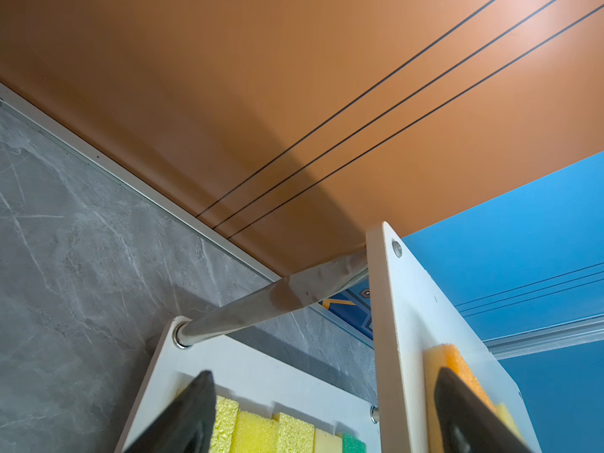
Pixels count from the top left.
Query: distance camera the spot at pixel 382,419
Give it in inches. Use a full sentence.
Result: Measured from the camera, the spot at pixel 382,419 is 5.5 in away.
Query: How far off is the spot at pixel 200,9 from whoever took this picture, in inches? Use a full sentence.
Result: The spot at pixel 200,9 sits 12.5 in from the camera.
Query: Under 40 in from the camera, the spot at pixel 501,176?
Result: Yes.
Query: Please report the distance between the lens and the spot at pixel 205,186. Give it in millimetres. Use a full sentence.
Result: Seen from the camera, the spot at pixel 205,186 lies at a depth of 502 mm.
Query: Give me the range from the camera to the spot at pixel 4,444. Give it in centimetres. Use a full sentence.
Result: The spot at pixel 4,444 appears at a camera distance of 27.8 cm.
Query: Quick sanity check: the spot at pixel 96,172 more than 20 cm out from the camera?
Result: Yes.
